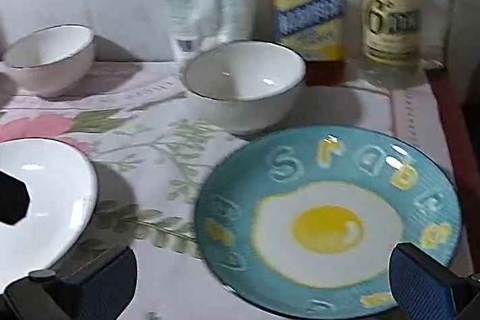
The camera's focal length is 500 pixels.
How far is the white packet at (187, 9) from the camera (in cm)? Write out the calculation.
Real size ≈ 5.9 cm
Edges: (168, 15), (218, 0)
Size in pixels = sqrt((218 - 168)^2 + (15 - 0)^2) = 52 px
Distance from the camera = focal length * real size / size in pixels = 500 * 5.9 / 52 = 56.7 cm
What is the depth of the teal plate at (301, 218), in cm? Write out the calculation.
Real size ≈ 19.3 cm
Edges: (195, 228), (460, 217)
Size in pixels = sqrt((460 - 195)^2 + (228 - 217)^2) = 265 px
Distance from the camera = focal length * real size / size in pixels = 500 * 19.3 / 265 = 36.4 cm
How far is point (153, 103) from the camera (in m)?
0.55
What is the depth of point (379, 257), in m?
0.35
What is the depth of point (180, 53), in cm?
57.3
